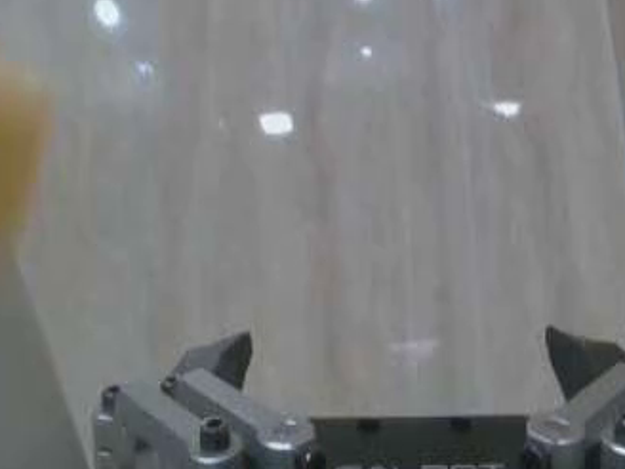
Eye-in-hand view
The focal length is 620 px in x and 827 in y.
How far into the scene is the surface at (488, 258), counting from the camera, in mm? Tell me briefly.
Estimated at 522 mm.
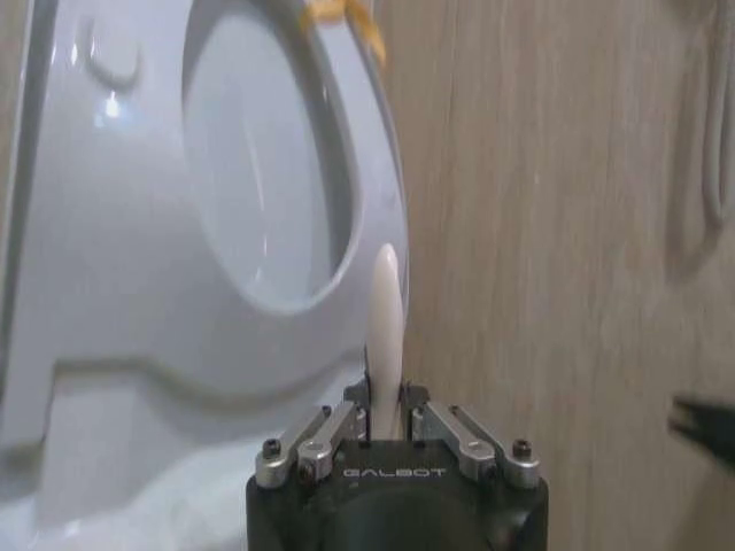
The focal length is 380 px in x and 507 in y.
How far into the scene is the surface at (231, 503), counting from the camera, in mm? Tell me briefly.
Estimated at 308 mm.
